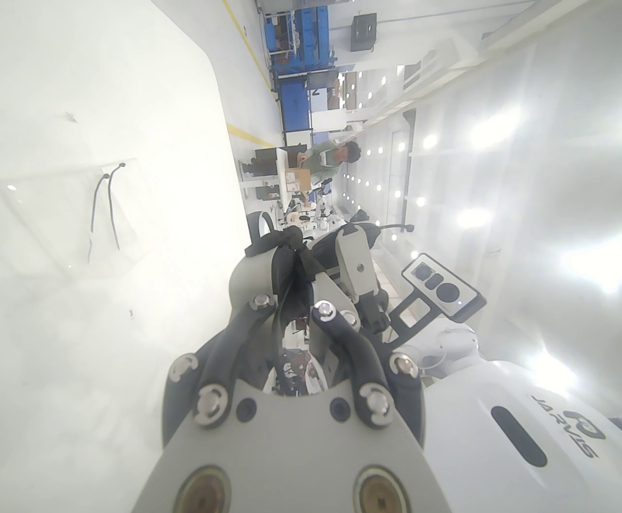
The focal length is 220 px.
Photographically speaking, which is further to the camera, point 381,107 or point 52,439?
point 381,107

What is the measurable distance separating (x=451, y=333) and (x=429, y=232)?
17.530ft

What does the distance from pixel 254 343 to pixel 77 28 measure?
36.9 cm

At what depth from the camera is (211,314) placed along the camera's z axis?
0.436 meters

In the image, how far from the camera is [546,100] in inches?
124.68

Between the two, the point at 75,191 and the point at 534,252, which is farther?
the point at 534,252

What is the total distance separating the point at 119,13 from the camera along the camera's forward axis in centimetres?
26.3

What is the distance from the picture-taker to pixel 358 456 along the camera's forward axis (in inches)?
2.05

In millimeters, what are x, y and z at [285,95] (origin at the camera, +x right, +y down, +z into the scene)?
(-657, -4062, 5423)

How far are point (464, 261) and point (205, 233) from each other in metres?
5.192

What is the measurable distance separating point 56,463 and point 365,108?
7590 mm

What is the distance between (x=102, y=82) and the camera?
0.231m

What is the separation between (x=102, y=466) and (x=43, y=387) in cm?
10.7

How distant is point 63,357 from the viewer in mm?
175

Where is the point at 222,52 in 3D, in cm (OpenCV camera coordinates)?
(-104.1, -238.8, 246.7)

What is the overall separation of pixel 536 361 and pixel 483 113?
13.584 feet

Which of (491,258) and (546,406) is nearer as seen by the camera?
(546,406)

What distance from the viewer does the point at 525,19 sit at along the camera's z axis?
324.0 centimetres

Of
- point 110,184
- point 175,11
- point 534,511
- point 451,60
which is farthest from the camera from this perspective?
point 451,60

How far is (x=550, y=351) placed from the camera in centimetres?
342.6

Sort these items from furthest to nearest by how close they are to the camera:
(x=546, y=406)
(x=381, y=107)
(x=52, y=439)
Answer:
1. (x=381, y=107)
2. (x=546, y=406)
3. (x=52, y=439)

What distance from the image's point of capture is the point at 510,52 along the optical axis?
349.6 cm

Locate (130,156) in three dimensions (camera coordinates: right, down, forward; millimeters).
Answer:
(-231, -128, 262)
